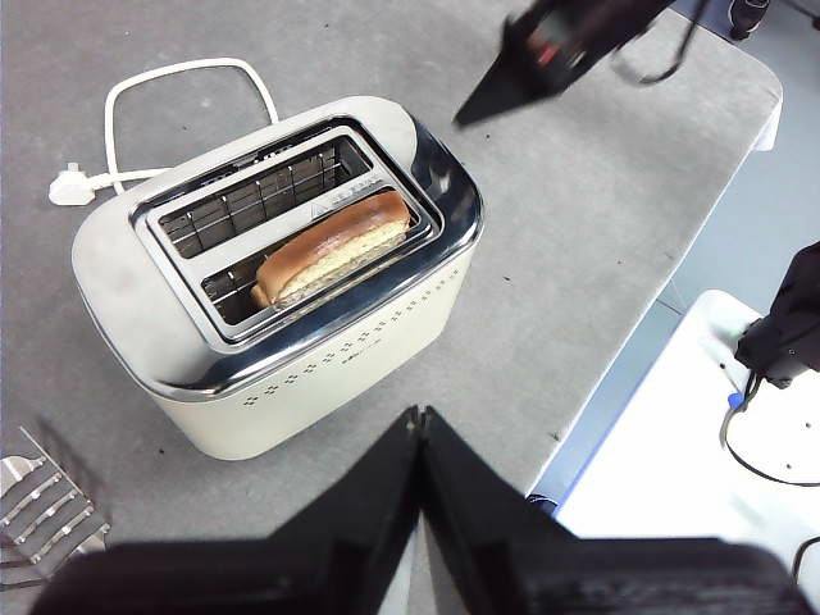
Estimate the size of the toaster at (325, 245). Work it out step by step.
True size: about 24.5 cm
Endpoints: (122, 363), (460, 167)
Size in pixels = sqrt((460 - 122)^2 + (363 - 167)^2) = 391 px
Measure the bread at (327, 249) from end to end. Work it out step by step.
True size: about 10.5 cm
Endpoints: (251, 292), (407, 206)
Size in pixels = sqrt((407 - 251)^2 + (292 - 206)^2) = 178 px
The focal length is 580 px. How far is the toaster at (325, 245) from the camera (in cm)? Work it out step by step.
Distance from the camera = focal length * true size / size in pixels = 580 * 24.5 / 391 = 36.3 cm
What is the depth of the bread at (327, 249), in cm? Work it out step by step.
Distance from the camera = focal length * true size / size in pixels = 580 * 10.5 / 178 = 34.2 cm
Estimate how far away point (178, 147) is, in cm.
60.6
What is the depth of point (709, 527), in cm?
50.7
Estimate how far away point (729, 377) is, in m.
0.571
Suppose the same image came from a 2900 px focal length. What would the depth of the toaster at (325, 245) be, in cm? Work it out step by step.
Distance from the camera = focal length * true size / size in pixels = 2900 * 24.5 / 391 = 181.7 cm
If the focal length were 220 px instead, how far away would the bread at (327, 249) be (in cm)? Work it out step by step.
Distance from the camera = focal length * true size / size in pixels = 220 * 10.5 / 178 = 13.0 cm
